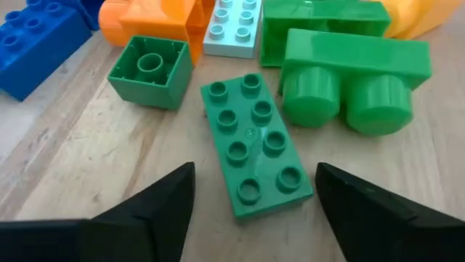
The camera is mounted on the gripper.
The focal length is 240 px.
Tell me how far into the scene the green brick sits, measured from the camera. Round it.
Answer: Maybe 10 centimetres.
